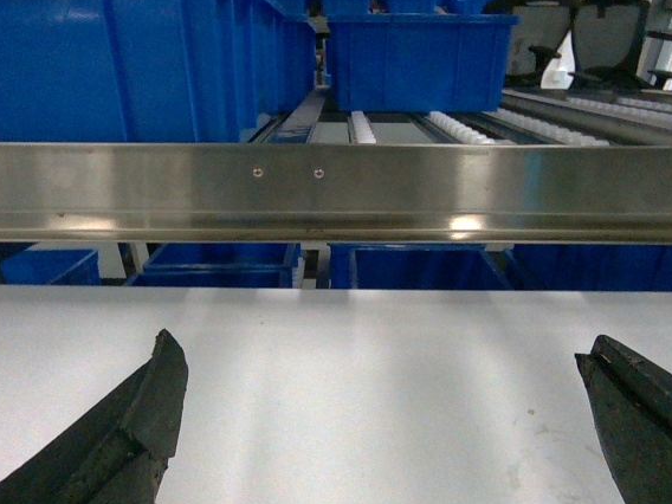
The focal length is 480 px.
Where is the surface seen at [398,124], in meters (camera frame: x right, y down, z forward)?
(0.120, -0.246, 0.921)

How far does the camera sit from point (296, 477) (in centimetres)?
35.2

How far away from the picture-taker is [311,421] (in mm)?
396

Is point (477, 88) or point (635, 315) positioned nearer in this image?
point (635, 315)

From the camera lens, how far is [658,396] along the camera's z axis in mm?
79

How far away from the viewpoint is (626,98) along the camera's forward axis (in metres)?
1.328

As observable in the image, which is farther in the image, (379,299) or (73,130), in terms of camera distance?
(379,299)

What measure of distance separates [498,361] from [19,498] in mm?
444

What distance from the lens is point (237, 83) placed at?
45.7 centimetres

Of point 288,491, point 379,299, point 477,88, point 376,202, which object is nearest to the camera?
point 288,491

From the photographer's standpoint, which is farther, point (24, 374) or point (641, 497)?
point (24, 374)

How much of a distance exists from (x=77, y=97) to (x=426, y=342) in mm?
403

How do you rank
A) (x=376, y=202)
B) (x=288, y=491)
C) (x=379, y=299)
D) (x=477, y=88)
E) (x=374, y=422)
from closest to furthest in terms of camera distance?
(x=288, y=491) < (x=374, y=422) < (x=376, y=202) < (x=379, y=299) < (x=477, y=88)

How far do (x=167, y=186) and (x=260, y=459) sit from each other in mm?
255

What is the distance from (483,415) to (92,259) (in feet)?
4.533

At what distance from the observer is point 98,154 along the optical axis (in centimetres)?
43.1

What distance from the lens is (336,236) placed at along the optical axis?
47.3cm

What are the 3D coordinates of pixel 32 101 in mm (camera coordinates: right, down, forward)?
(-278, -139, 442)

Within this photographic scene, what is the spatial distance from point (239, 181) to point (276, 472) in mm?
252

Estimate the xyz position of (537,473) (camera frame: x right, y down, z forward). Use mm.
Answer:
(151, 167, 353)

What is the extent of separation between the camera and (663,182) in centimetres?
45.6

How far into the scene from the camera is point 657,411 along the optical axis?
79mm

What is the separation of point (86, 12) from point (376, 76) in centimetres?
59.2
